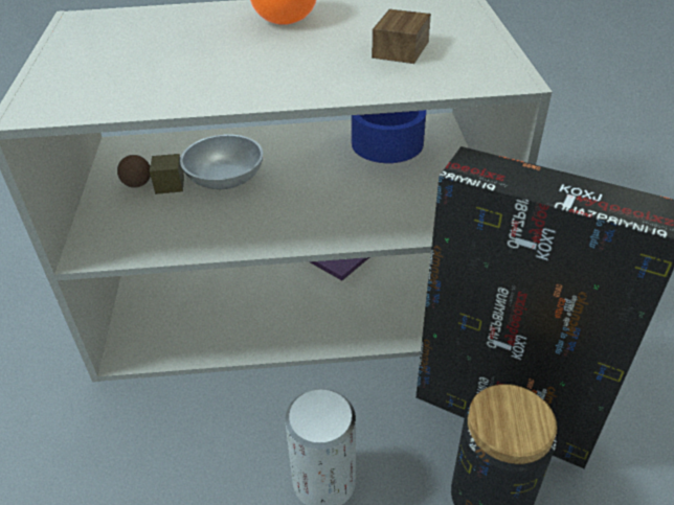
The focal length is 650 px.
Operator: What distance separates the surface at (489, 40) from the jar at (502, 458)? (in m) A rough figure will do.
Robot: 0.41 m
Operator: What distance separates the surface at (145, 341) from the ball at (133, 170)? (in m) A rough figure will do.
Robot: 0.22 m
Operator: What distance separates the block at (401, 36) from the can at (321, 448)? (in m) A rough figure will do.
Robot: 0.39 m
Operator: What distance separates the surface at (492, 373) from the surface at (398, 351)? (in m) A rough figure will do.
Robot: 0.16 m
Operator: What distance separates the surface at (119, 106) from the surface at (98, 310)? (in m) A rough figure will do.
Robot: 0.32 m
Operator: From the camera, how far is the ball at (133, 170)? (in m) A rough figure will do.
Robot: 0.75 m
